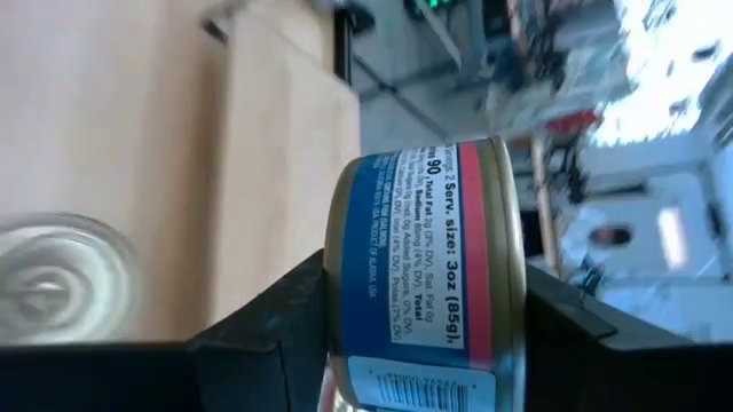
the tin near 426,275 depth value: 7.9 cm.
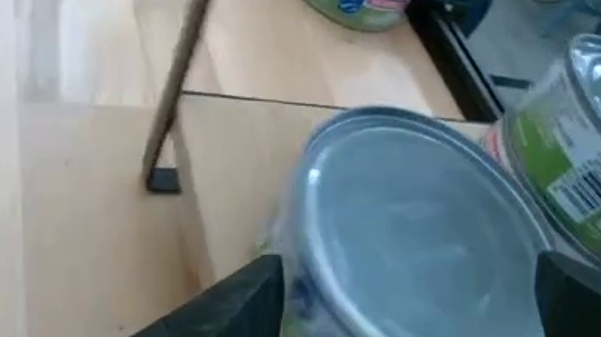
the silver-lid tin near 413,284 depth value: 11.6 cm.
